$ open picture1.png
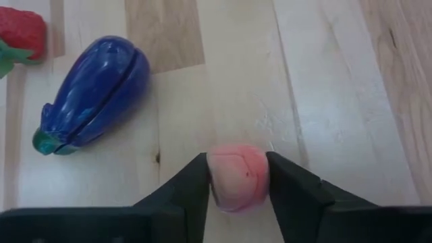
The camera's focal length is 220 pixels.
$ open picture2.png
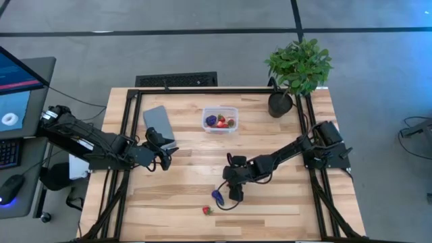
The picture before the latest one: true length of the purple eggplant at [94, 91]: 6.9 centimeters
